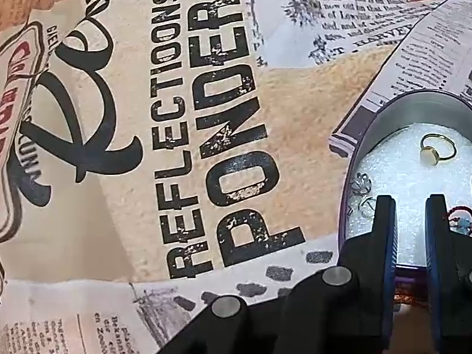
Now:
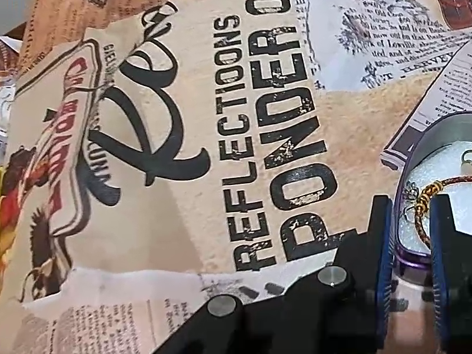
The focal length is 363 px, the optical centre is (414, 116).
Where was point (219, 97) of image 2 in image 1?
[154, 78]
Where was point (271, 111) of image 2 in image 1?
[208, 92]
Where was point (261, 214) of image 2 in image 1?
[196, 211]
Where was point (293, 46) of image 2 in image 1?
[235, 19]
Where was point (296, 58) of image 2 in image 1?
[238, 32]
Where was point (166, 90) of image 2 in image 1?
[100, 72]
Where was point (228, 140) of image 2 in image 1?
[162, 126]
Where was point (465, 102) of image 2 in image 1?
[425, 80]
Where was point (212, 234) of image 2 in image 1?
[144, 235]
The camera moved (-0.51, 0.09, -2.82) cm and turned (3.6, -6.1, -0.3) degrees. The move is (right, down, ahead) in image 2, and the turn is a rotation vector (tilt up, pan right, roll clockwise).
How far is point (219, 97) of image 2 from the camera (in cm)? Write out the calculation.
Same point in image 1: (154, 78)
Lens distortion: too large to triangulate
Depth by eye ≈ 23.0 cm
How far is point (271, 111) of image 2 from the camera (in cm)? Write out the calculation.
Same point in image 1: (208, 92)
Lens distortion: too large to triangulate
Depth by eye ≈ 23.5 cm
